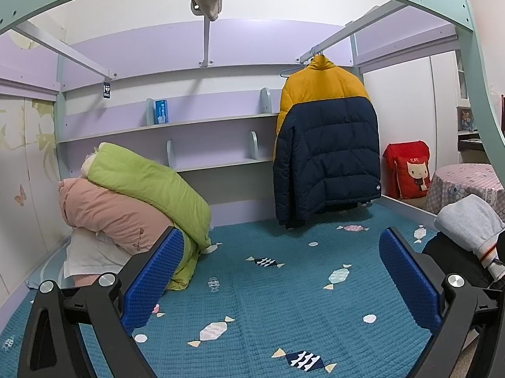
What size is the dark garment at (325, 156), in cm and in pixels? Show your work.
Physical span: about 53.5 cm
Opposite edges: (320, 100), (330, 209)
Apparent span = sqrt((330 - 320)^2 + (209 - 100)^2) = 109 px
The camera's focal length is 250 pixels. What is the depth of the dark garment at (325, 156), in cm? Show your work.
Distance = focal length * physical span / apparent span = 250 * 53.5 / 109 = 122.7 cm
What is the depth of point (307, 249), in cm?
105.0
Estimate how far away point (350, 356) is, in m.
0.46
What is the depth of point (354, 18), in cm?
136.7
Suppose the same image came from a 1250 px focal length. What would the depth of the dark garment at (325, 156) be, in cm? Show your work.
Distance = focal length * physical span / apparent span = 1250 * 53.5 / 109 = 613.5 cm
